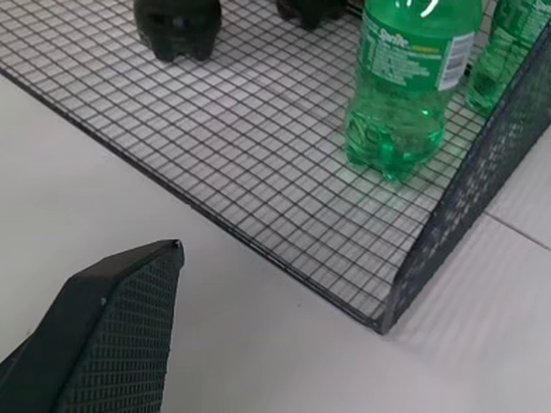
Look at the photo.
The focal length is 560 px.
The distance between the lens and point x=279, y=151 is three hundred fifty-three millimetres.
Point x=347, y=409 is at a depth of two hundred thirty-two millimetres.
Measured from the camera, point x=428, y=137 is three hundred forty-two millimetres away.
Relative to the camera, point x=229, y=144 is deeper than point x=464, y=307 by seventy-five millimetres.
